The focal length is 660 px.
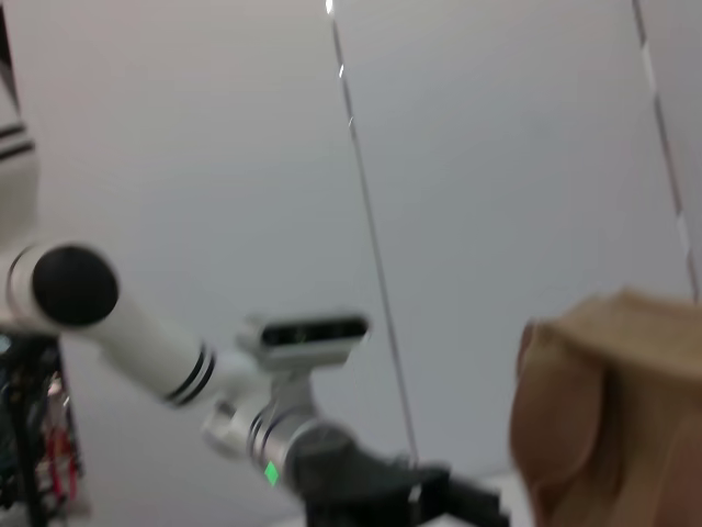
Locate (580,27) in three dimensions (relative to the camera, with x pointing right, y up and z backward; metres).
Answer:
(0.288, 0.307, -0.869)

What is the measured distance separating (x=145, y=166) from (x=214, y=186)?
8.7 centimetres

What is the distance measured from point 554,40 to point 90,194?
618 millimetres

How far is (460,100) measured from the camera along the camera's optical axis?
852 millimetres

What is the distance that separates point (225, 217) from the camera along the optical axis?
82.5 cm

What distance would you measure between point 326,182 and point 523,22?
0.33 metres

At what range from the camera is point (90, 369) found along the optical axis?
0.82 meters

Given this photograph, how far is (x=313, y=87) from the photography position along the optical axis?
840 mm

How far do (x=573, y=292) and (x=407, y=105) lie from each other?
0.32 meters

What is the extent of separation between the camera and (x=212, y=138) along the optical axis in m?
0.83

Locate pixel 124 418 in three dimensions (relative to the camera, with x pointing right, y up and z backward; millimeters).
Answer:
(-286, -188, -818)

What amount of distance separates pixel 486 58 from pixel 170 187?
0.43 metres

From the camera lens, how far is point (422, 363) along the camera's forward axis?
2.733 feet

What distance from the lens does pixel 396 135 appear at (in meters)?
0.84

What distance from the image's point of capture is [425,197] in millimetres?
842

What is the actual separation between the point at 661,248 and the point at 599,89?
0.722ft

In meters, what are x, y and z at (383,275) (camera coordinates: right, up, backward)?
(0.031, -0.012, -0.834)

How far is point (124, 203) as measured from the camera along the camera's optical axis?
2.692 feet
